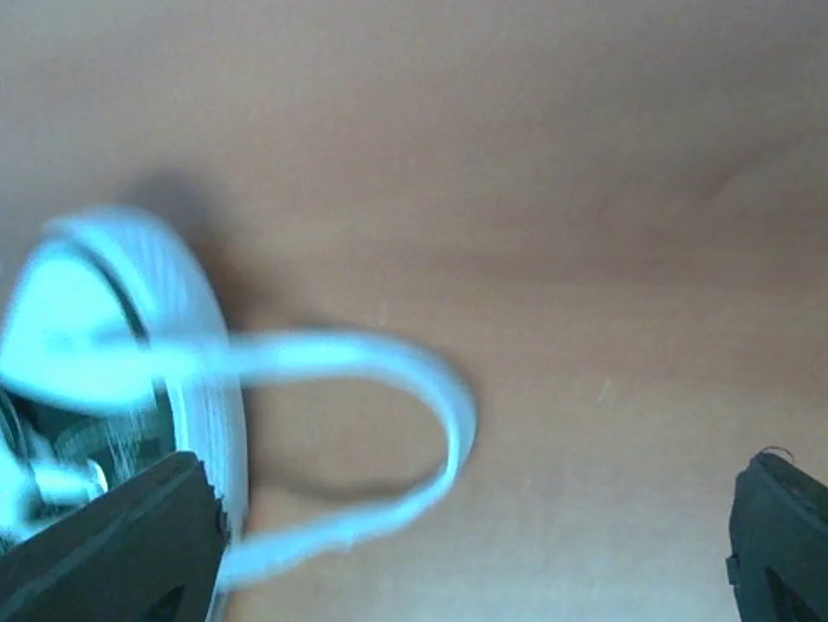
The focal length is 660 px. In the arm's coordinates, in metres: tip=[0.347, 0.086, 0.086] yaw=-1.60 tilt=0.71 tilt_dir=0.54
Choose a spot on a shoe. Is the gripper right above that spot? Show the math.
Shoe: at (118, 365)
Going straight down, the gripper lands at: (602, 428)
Offset right in the picture ~ -0.132 m
Offset up in the picture ~ 0.013 m
Picture right, in the arm's axes = (cos(yaw), sin(yaw)) = (cos(-1.60), sin(-1.60)) = (-0.029, -1.000)
Picture up, in the arm's axes = (-sin(yaw), cos(yaw)) = (1.000, -0.029)
Move = offset right * picture right + offset up * picture up = -0.132 * (-0.029, -1.000) + 0.013 * (1.000, -0.029) = (0.017, 0.132) m
New position = tip + move = (0.347, 0.086) + (0.017, 0.132) = (0.364, 0.218) m
Length of the move = sqrt(0.017**2 + 0.132**2) = 0.133 m
Lined up (within 0.02 m)? 0.133 >= 0.02, so no
